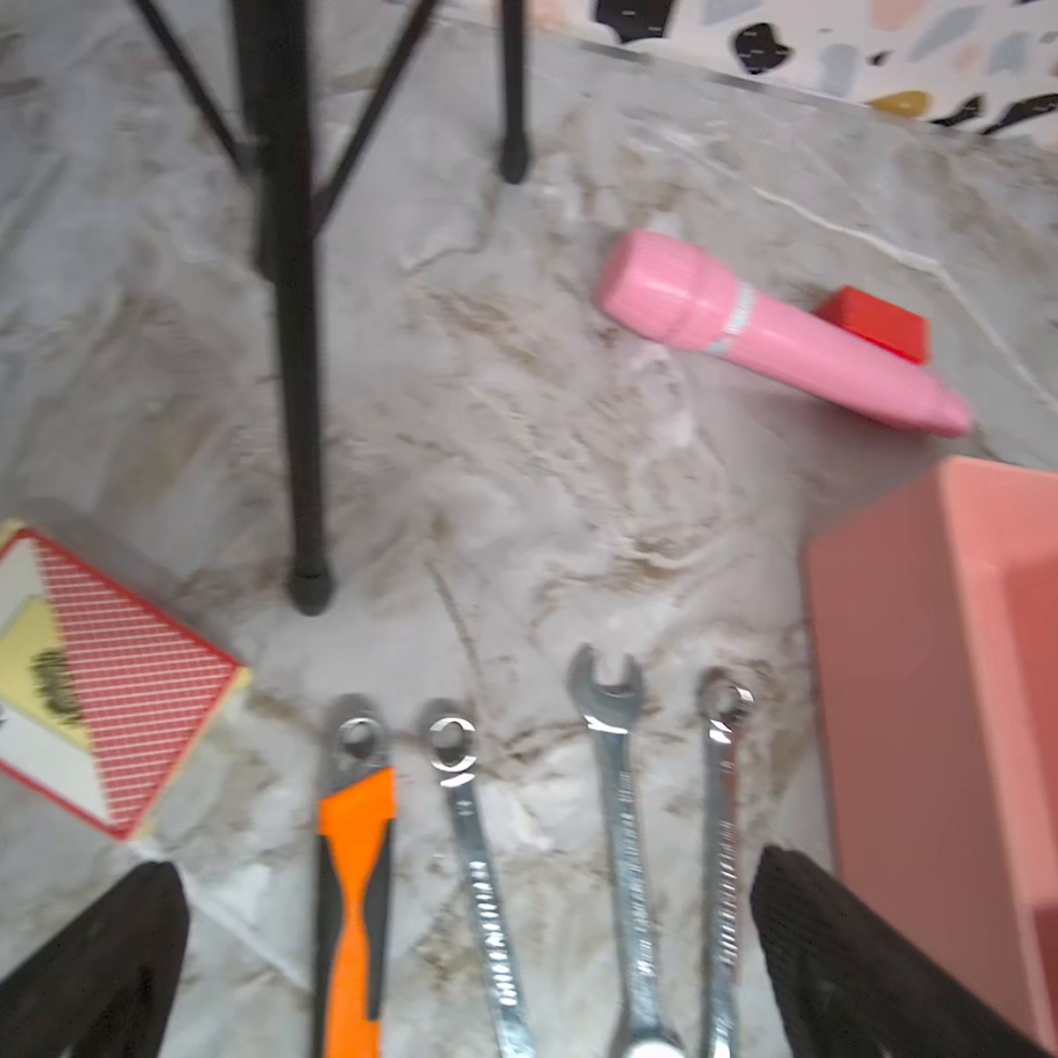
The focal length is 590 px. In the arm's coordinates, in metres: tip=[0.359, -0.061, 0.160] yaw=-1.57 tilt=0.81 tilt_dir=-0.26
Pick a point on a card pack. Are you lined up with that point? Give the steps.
Card pack: pixel (55, 676)
Going straight down, the gripper lands at: (377, 809)
Gap right in the picture ~ -0.109 m
Gap up in the picture ~ 0.042 m
Picture right, in the arm's axes = (cos(yaw), sin(yaw)) = (cos(-1.57), sin(-1.57)) = (0.001, -1.000)
Picture up, in the arm's axes = (-sin(yaw), cos(yaw)) = (1.000, 0.001)
Move = gap right * picture right + gap up * picture up = -0.109 * (0.001, -1.000) + 0.042 * (1.000, 0.001) = (0.042, 0.109) m
New position = tip + move = (0.359, -0.061) + (0.042, 0.109) = (0.401, 0.048) m
Distance to move = sqrt(0.042**2 + 0.109**2) = 0.117 m
Lined up (within 0.02 m)? 0.117 >= 0.02, so no
